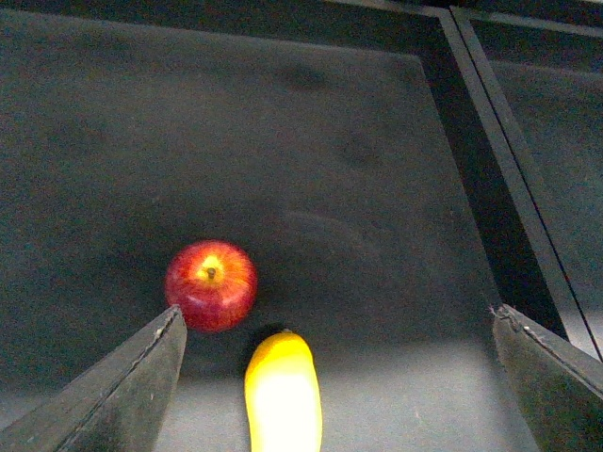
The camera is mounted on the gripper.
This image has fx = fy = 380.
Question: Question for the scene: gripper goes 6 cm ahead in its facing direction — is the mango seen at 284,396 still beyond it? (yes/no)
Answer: yes

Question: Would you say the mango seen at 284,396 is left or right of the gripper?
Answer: left

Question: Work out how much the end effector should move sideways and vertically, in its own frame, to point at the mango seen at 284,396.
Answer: left by 2.2 cm, then down by 18.0 cm

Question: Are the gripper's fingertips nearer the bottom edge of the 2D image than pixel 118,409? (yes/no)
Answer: no

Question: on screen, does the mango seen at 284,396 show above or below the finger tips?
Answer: below

